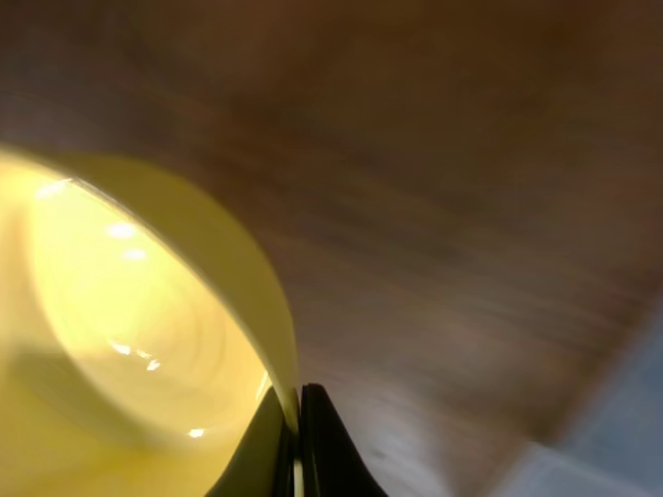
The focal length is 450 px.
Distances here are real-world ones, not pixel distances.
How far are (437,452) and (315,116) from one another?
0.18 m

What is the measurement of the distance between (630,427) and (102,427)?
24.9 cm

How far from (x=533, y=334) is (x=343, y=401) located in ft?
0.32

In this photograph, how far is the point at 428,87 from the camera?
0.585ft

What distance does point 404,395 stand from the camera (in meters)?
0.22

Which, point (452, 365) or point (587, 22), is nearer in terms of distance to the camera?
point (587, 22)

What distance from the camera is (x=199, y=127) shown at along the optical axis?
17.6 cm

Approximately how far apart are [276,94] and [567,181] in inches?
4.95

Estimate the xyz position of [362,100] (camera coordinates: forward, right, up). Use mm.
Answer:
(178, 12, 58)

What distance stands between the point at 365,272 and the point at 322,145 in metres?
0.06

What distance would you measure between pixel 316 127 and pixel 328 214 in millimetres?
36

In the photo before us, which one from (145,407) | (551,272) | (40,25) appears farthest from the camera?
(551,272)

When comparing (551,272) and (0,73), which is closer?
(0,73)

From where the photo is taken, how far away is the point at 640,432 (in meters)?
0.24

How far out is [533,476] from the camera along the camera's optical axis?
0.804 ft

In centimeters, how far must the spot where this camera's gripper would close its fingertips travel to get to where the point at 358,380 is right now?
12.9

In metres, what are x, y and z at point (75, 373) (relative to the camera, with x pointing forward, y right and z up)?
(0.135, -0.081, -0.039)

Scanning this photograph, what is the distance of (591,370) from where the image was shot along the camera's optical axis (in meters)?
0.23

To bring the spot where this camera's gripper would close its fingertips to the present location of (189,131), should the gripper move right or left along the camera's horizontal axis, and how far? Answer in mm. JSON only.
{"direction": "left", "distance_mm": 50}

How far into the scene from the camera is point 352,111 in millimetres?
179

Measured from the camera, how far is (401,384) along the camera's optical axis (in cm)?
22.1

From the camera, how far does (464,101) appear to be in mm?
181

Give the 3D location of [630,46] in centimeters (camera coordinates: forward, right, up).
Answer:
(17.9, 11.4, 7.8)

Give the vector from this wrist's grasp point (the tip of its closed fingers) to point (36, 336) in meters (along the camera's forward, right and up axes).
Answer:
(0.037, -0.084, 0.007)

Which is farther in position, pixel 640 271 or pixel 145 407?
pixel 640 271

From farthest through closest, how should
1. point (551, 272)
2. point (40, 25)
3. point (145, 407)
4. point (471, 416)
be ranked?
point (471, 416) → point (551, 272) → point (40, 25) → point (145, 407)

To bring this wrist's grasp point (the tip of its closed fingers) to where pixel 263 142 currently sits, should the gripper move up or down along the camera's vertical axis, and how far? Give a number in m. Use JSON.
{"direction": "up", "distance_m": 0.077}
